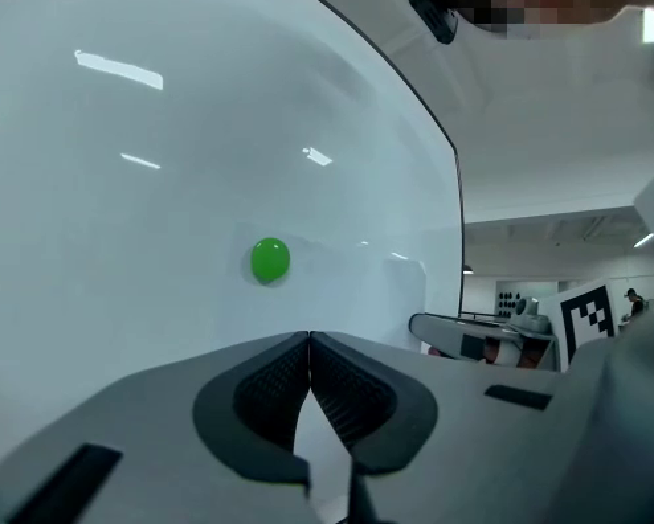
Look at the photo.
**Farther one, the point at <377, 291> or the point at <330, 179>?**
The point at <377, 291> is further away.

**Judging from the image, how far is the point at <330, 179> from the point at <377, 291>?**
About 13.4 cm, straight-line.

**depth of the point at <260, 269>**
I'd estimate 13.5 cm.

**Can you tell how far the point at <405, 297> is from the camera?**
Around 26.7 cm.

